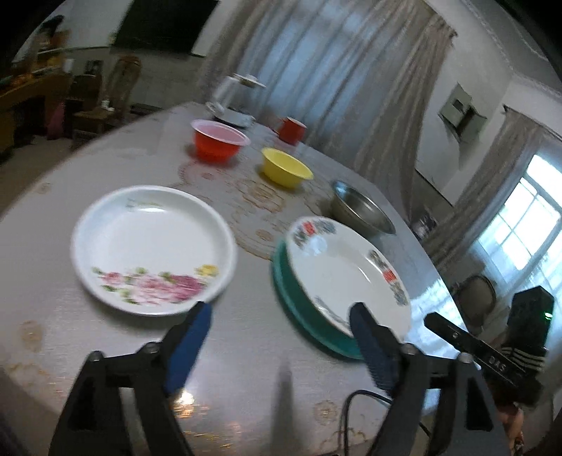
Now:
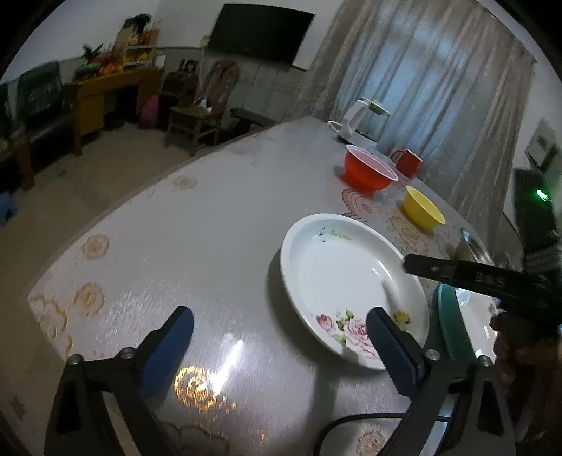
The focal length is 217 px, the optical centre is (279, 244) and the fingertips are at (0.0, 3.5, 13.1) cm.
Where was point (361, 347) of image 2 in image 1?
[145, 298]
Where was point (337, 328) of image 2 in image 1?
[124, 283]
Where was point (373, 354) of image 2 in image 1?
[157, 303]
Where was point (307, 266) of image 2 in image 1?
[109, 234]
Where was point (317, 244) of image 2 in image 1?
[123, 214]
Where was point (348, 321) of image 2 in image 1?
[137, 276]
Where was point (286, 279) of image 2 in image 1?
[76, 251]
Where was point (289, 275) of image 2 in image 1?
[80, 246]
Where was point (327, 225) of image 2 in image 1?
[134, 196]
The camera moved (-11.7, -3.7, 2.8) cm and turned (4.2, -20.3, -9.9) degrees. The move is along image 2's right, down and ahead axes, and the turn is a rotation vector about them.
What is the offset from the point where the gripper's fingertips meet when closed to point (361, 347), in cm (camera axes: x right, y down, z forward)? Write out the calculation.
Same point in image 1: (145, 298)
Lens distortion: too large to triangulate
Depth by eye ≈ 13.9 cm
Right of the camera ≈ 6.1 cm
Down from the camera ≈ 7.6 cm
From the fingertips = (right, down, depth) - fingertips = (6.1, 7.6, 13.9) - (0.0, 3.5, 13.1) = (6.1, 4.1, 0.8) cm
Between the fingers? no
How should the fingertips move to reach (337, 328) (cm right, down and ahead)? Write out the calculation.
Same point in image 1: (124, 283)
Lens distortion: too large to triangulate
Depth by eye ≈ 14.9 cm
Right of the camera ≈ 4.3 cm
Down from the camera ≈ 6.3 cm
From the fingertips = (right, down, depth) - fingertips = (4.3, 6.3, 14.9) - (0.0, 3.5, 13.1) = (4.3, 2.8, 1.8) cm
Between the fingers? no
